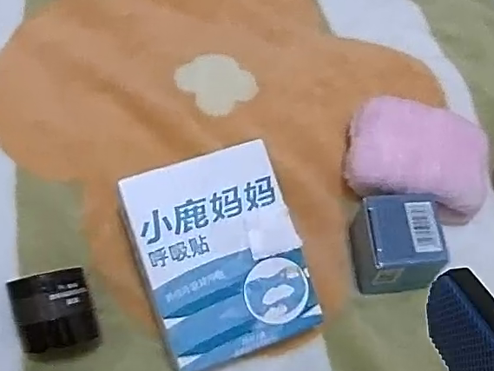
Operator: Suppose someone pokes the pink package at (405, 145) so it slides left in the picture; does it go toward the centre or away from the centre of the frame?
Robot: Toward the centre.
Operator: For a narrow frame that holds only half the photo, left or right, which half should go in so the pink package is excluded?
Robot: Left.
